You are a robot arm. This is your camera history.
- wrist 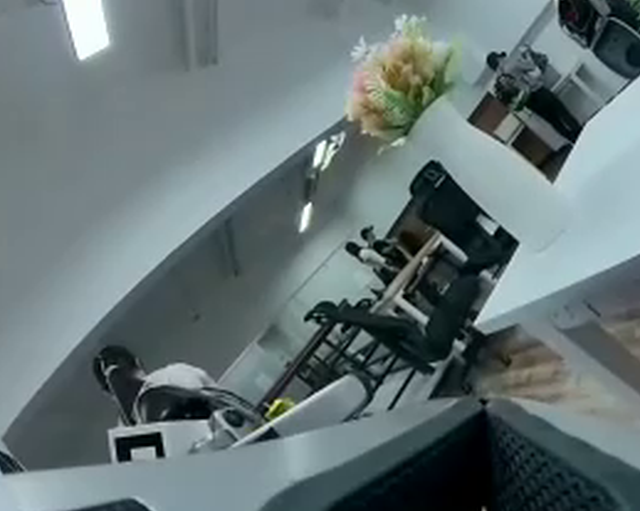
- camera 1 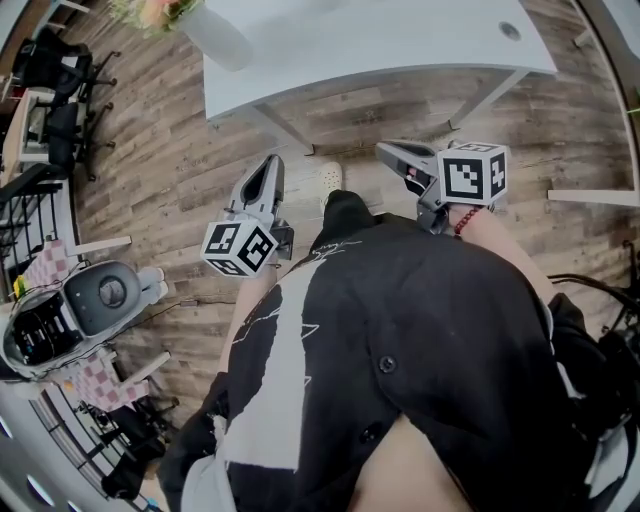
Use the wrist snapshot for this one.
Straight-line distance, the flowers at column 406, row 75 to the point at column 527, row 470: 44.3 centimetres.
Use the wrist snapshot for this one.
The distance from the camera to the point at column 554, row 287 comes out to 33.6 centimetres.
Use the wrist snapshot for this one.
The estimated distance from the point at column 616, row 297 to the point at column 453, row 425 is 30.9 centimetres.
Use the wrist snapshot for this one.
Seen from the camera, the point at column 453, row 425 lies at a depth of 9.0 centimetres.
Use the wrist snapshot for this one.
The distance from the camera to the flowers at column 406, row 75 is 41.9 centimetres.
